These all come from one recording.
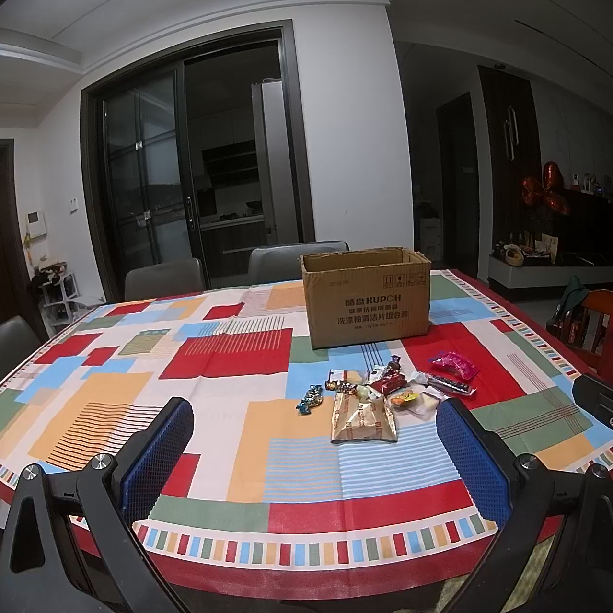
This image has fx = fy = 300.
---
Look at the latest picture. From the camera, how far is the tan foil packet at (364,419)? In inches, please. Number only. 13
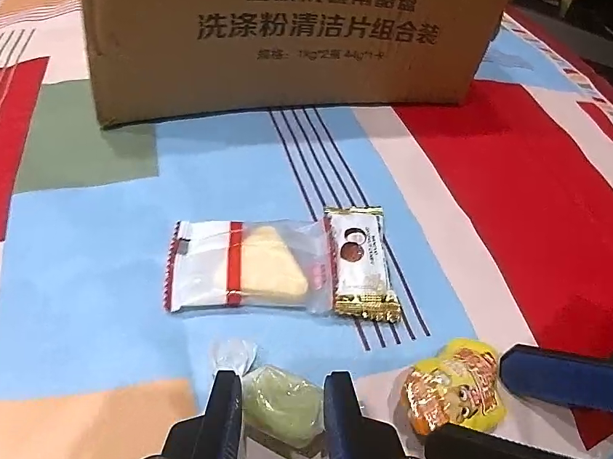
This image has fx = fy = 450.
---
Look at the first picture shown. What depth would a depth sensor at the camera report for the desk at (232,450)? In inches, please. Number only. 13
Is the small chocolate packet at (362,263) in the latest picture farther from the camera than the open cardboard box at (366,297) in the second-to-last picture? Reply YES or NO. NO.
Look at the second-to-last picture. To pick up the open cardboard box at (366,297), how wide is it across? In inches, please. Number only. 9
